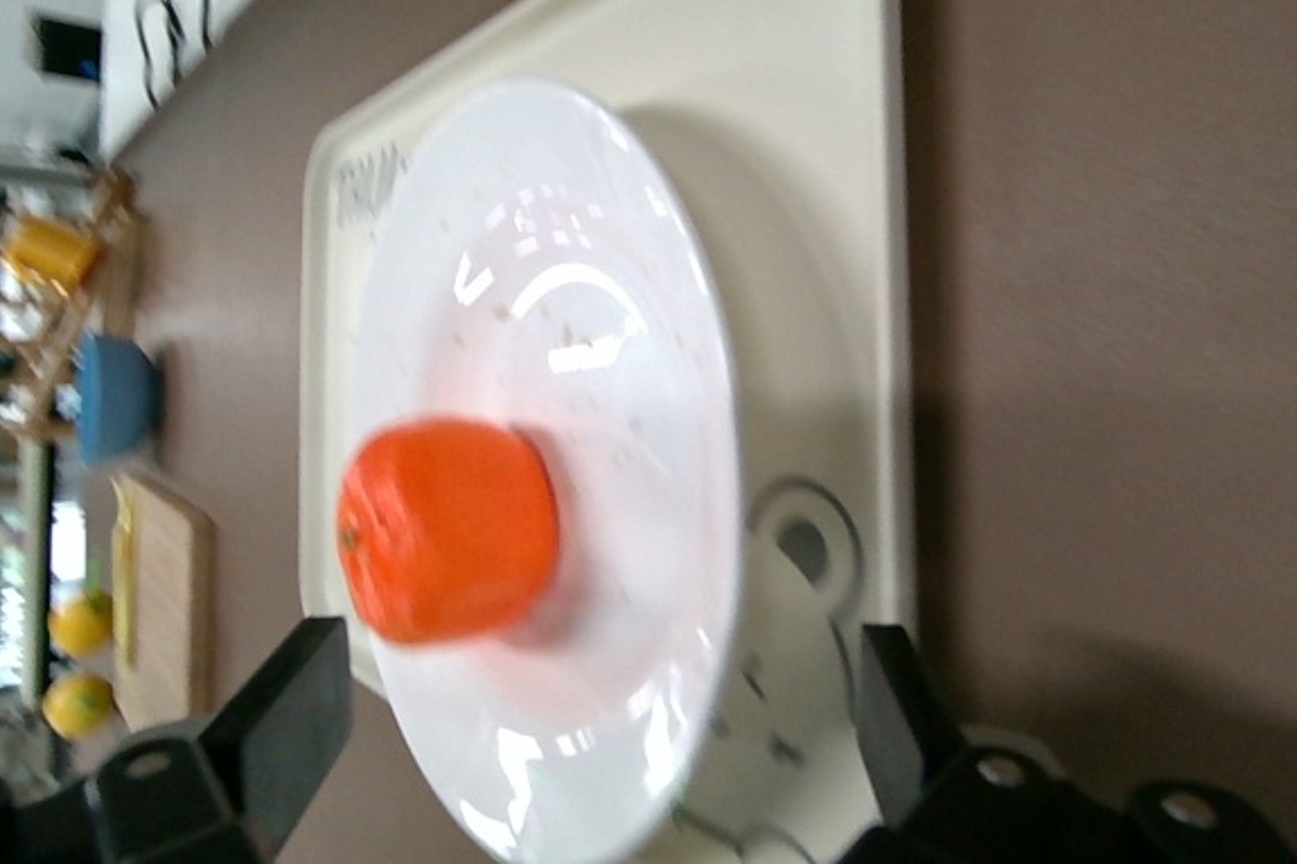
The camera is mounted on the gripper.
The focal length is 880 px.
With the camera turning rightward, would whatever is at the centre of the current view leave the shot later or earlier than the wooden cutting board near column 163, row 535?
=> later
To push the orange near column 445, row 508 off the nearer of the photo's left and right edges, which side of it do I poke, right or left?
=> right
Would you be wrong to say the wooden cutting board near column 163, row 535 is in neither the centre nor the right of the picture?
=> no
